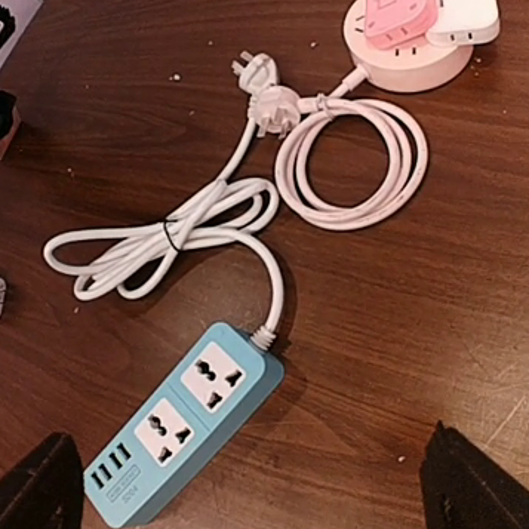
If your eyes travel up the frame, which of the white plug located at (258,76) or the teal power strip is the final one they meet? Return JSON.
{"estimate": "the white plug"}
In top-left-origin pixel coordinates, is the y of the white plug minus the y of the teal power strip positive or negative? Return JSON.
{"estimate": "negative"}
